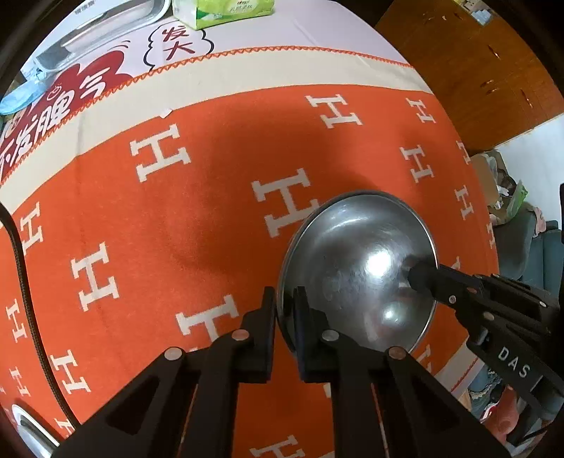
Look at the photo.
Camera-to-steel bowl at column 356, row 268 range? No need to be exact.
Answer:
13 cm
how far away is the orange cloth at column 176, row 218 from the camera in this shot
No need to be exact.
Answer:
15 cm
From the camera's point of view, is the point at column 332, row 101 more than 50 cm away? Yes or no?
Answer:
No
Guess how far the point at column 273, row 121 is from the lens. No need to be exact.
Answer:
17 cm
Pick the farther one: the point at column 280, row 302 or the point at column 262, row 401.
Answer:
The point at column 262, row 401
